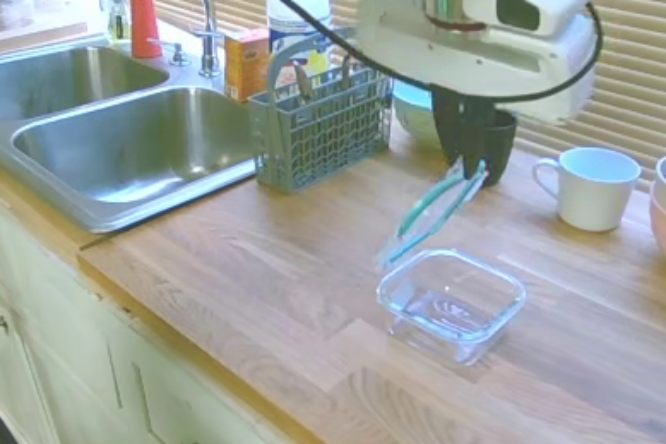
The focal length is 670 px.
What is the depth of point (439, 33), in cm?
52.2
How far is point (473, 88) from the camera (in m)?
0.532
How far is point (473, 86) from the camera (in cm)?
53.0
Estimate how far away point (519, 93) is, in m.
0.504
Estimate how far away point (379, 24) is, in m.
0.554
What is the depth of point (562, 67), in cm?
46.0
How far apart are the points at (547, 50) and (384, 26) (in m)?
0.145
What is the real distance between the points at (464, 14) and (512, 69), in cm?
5.9
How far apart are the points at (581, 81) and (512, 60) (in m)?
0.050
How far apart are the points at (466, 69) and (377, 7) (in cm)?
8.9
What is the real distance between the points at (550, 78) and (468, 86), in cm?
7.4
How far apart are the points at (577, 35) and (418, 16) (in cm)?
12.5
